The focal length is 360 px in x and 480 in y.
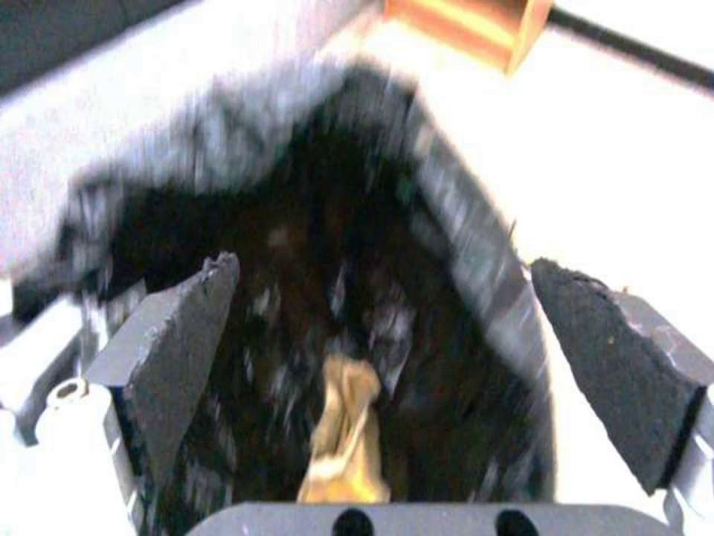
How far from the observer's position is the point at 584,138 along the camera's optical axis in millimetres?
862

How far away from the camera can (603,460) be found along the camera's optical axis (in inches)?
20.05

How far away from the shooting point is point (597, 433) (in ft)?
1.73

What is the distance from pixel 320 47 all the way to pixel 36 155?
0.63 m

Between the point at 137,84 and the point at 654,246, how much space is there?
990 mm

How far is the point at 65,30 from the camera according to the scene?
52.7 cm

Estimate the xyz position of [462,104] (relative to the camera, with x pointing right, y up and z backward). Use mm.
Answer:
(264, 310, -898)

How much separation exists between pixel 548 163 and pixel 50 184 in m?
0.95

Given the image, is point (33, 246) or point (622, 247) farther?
point (622, 247)

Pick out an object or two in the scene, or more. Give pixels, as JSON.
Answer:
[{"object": "blurred trash bin", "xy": [334, 312]}]

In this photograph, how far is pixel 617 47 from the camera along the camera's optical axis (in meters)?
1.02

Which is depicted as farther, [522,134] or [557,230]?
[522,134]

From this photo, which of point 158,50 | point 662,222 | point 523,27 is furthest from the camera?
point 523,27

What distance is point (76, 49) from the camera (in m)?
0.55

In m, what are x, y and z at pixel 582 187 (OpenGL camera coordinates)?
(0.488, 0.134, -0.777)

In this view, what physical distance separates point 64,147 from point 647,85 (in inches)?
52.71

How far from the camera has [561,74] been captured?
38.97 inches

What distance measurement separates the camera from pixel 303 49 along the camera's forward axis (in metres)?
0.90
